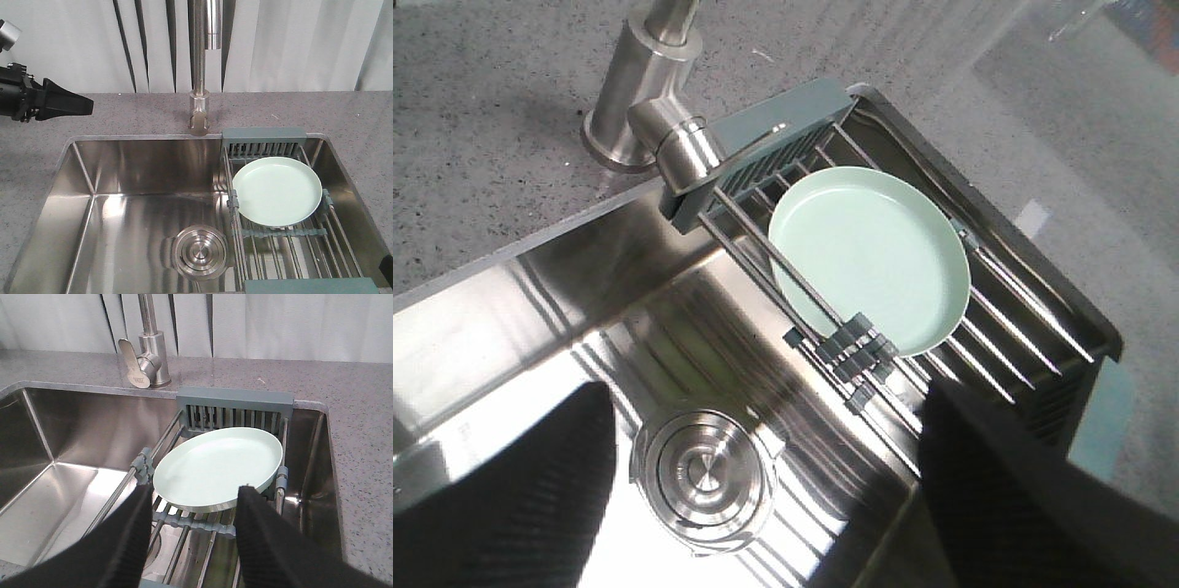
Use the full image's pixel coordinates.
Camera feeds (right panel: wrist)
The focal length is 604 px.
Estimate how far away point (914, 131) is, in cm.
61.2
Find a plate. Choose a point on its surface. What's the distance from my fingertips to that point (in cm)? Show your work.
Where the fingertips would meet: at (775, 420), depth: about 12.0 cm
Plate: at (871, 258), depth: about 55.3 cm
Forward = object depth - fingertip depth = 55.3 - 12.0 = 43.3 cm
Right of the fingertips: about 8.9 cm
Down from the fingertips: about -4.1 cm
Distance = sqrt(forward^2 + right^2 + down^2) = sqrt(43.3^2 + 8.9^2 + (-4.1)^2) = 44.4 cm
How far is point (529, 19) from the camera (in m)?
0.449
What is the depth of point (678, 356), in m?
0.573
